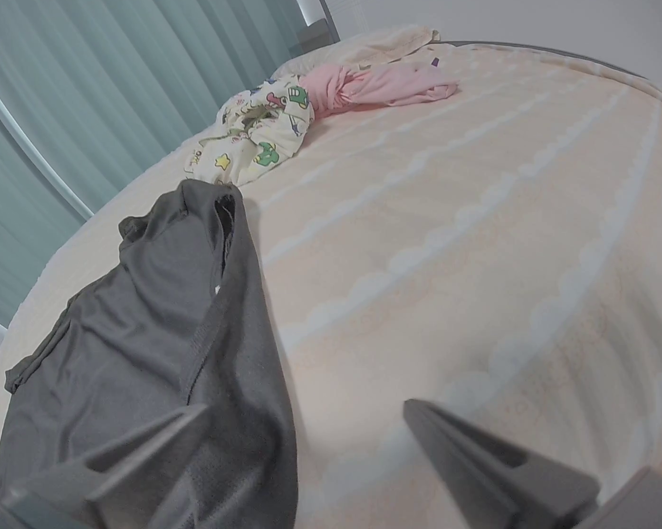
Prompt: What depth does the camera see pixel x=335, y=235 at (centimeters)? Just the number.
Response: 18.1

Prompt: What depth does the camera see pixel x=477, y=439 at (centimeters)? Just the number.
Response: 6.0

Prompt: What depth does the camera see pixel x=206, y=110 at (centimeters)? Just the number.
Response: 122.5

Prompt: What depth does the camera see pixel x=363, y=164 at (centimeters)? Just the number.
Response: 23.9

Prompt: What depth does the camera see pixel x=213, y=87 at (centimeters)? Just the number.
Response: 117.1

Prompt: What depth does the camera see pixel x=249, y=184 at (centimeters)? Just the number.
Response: 30.1

